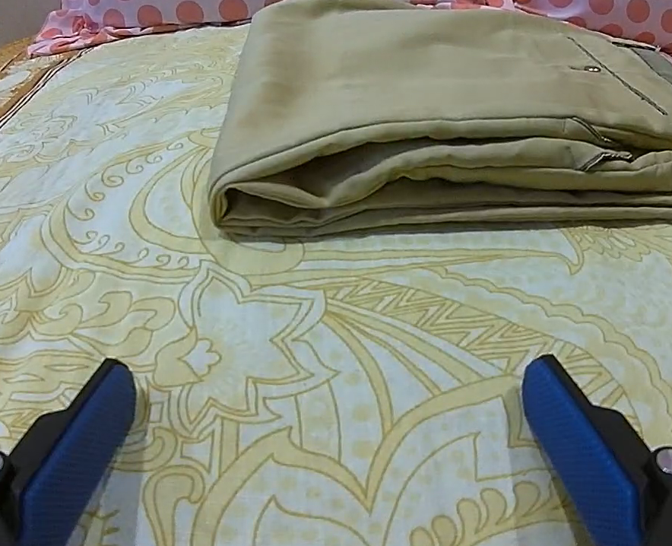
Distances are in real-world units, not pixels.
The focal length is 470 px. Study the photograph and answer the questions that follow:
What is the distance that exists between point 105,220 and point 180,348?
7.7cm

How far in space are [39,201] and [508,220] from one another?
200 millimetres

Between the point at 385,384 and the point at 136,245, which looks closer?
the point at 385,384

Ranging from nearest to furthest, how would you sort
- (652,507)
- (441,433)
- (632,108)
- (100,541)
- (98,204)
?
(652,507), (100,541), (441,433), (98,204), (632,108)

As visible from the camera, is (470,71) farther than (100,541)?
Yes

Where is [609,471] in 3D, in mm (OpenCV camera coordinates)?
(49, 37, 68)

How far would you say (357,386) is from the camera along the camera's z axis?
0.119m

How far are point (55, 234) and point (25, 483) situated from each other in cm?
12.7

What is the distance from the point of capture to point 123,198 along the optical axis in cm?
17.8

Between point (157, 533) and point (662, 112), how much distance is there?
0.297 m

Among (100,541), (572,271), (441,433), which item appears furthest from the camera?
(572,271)

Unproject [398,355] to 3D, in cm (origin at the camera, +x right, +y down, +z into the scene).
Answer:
(1.7, 2.3, 12.5)

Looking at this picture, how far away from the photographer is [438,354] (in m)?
0.125

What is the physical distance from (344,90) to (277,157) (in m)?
0.085

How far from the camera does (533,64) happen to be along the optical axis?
24.6 centimetres

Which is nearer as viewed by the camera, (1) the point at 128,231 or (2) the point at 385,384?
(2) the point at 385,384

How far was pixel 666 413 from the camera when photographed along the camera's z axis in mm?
105

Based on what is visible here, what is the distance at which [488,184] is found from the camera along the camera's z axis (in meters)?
0.161

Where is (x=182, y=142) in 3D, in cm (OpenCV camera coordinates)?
(-7.4, -6.2, 21.0)

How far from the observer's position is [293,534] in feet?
0.296

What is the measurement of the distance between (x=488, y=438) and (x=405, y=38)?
23.7cm

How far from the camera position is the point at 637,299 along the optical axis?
13.6cm

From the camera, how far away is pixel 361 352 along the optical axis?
12.6 centimetres
